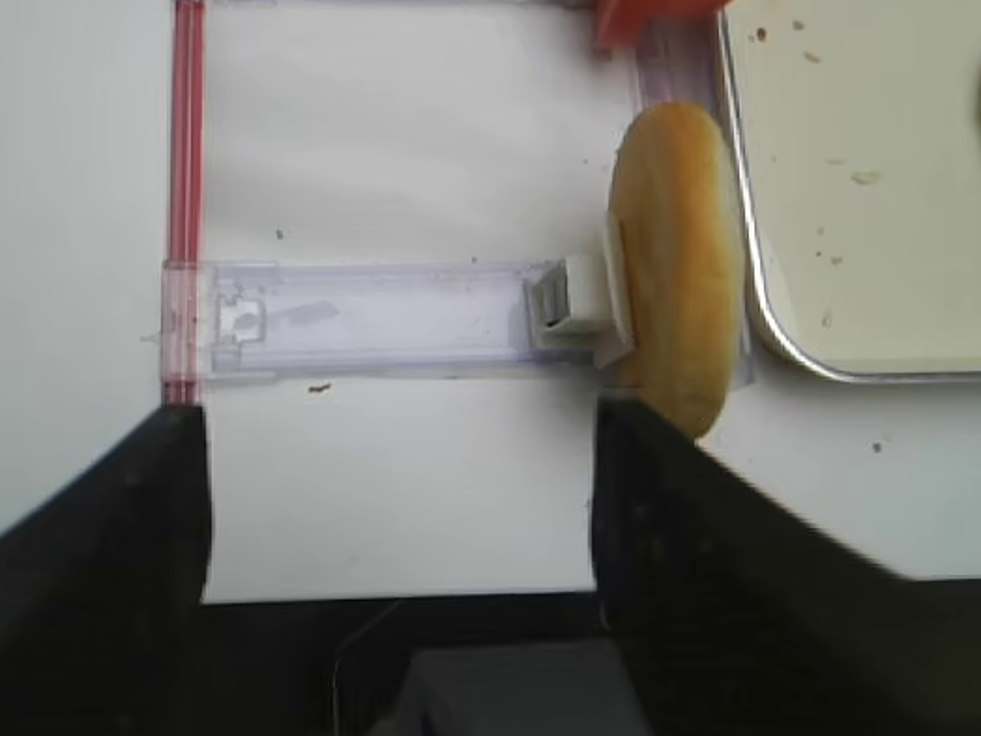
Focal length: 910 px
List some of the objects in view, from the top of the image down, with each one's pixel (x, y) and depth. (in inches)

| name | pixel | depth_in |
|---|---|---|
| brown bread bun | [673, 193] | 9.0 |
| clear plastic rail | [240, 321] | 11.8 |

